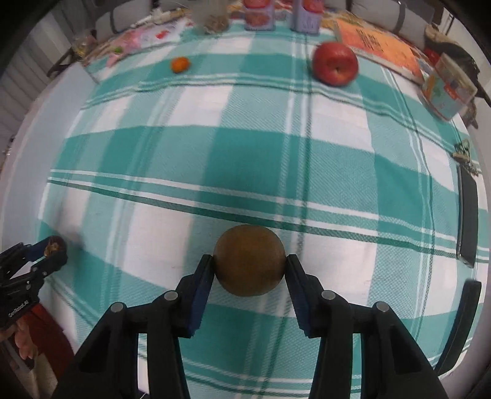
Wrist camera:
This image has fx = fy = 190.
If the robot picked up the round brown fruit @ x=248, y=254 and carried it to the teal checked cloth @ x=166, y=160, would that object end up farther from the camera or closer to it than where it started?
farther
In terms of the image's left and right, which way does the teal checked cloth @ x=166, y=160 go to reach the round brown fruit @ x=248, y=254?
right
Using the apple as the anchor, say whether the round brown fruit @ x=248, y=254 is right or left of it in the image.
left
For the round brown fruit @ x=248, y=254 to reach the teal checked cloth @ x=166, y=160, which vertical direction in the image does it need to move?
up
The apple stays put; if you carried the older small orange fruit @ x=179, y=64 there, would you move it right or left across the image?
right
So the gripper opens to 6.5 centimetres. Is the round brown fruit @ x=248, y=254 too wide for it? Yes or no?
no
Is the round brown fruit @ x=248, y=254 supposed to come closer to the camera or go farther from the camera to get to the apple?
farther
